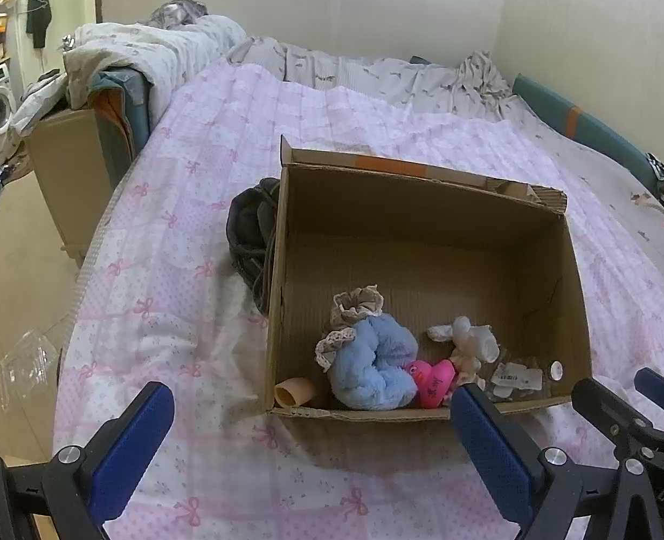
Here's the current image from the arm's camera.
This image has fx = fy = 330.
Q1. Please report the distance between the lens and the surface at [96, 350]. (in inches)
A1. 10.8 inches.

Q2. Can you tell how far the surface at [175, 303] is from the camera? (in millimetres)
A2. 309 millimetres.

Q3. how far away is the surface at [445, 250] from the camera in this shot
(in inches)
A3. 14.1 inches.

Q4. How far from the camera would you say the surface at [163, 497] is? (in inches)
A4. 7.2 inches.

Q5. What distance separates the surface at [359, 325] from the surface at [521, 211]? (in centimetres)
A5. 19.4 centimetres.

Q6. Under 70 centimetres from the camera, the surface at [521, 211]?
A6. Yes.

